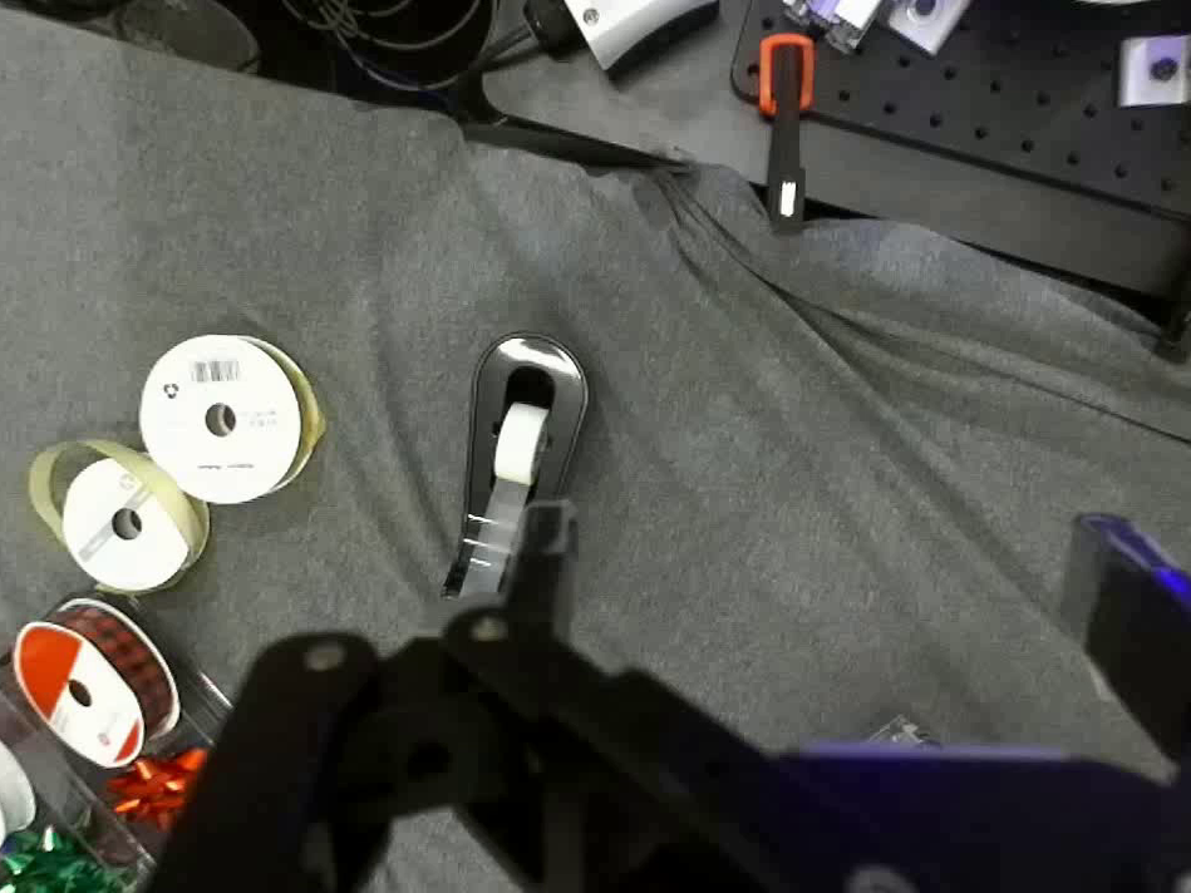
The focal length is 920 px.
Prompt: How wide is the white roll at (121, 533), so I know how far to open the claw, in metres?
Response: Side to side, the width of the white roll at (121, 533) is about 0.082 metres.

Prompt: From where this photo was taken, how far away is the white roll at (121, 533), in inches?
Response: Relative to the camera, the white roll at (121, 533) sits at a depth of 22.1 inches.

